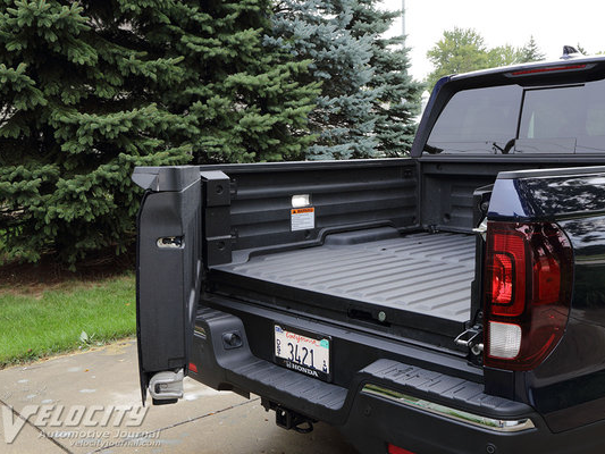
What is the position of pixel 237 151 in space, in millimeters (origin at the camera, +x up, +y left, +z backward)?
(966, 827, -7898)

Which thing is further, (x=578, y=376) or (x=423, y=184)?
(x=423, y=184)

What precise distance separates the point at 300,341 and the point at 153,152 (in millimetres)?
5057

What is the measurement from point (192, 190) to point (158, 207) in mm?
330

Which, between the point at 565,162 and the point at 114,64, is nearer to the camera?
the point at 565,162

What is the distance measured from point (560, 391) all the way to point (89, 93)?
6.62m

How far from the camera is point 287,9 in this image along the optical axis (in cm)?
986

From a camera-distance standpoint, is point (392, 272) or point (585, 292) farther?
point (392, 272)

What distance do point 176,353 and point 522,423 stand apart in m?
1.35

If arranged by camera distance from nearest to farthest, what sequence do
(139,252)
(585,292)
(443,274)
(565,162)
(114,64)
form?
1. (585,292)
2. (139,252)
3. (443,274)
4. (565,162)
5. (114,64)

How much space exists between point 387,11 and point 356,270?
9251mm

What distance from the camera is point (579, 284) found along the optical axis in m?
2.03

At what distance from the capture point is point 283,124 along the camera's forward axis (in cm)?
856

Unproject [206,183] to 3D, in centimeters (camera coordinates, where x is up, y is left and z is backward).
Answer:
(23, 50, -321)

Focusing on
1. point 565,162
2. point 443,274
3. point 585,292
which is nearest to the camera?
point 585,292

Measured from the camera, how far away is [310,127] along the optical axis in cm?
1039

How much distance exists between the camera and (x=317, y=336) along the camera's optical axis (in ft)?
8.82

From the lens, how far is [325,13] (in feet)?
33.3

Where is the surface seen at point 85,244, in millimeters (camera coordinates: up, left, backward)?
(-199, 2446, -7013)

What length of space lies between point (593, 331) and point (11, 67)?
6.09m

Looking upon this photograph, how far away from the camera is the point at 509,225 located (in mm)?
1990

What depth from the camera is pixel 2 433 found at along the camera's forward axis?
375 centimetres

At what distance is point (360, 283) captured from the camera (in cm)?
292
